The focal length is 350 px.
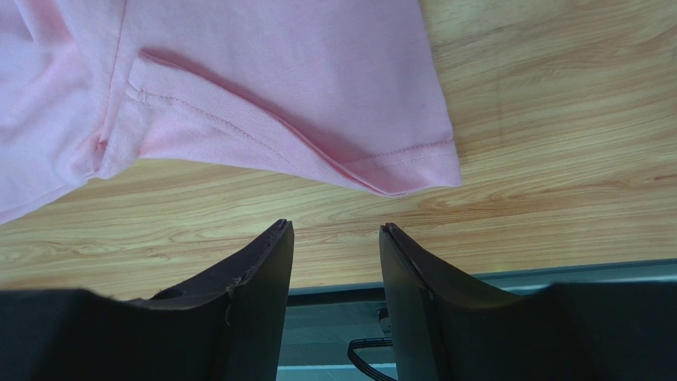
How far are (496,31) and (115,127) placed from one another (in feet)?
0.618

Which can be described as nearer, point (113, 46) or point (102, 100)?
point (113, 46)

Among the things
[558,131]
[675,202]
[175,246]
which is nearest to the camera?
[558,131]

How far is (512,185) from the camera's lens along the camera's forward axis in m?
0.186

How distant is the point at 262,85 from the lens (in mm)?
158

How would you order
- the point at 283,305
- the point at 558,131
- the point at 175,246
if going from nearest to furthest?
the point at 283,305 < the point at 558,131 < the point at 175,246

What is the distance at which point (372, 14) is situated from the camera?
0.133 m

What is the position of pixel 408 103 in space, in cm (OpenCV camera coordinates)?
(3.2, -4.0, 15.8)

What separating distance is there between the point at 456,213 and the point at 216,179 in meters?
0.142

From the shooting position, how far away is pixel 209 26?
142mm

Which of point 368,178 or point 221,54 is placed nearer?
point 221,54

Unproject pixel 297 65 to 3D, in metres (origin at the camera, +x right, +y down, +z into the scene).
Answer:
(-0.018, -0.054, 0.150)

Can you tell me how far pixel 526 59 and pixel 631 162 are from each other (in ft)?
0.273

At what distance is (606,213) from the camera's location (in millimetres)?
193

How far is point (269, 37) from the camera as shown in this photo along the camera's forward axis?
14.3 cm

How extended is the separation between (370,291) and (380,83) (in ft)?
0.583

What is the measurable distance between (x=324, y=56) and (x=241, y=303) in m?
0.108

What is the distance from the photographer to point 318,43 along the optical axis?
143 millimetres

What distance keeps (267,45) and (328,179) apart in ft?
0.247

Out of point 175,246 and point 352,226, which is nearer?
point 352,226

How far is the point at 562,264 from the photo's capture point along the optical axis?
0.228 m

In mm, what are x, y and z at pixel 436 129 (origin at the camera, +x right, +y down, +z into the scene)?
(47, -29, 165)

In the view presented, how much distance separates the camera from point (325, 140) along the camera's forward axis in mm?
176
